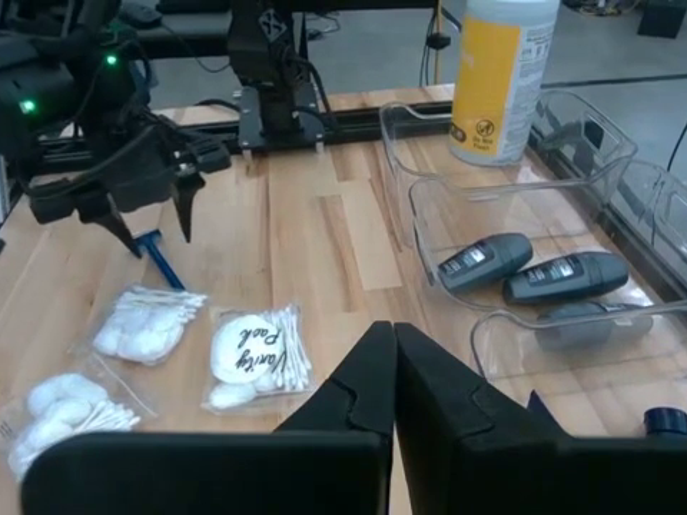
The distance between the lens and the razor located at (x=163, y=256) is 531 mm.
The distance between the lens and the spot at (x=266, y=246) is 536 mm.
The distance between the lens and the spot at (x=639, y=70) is 3056 mm.
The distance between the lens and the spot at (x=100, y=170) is 398 mm.
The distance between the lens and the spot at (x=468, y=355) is 415 mm.
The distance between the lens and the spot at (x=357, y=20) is 3725 mm.
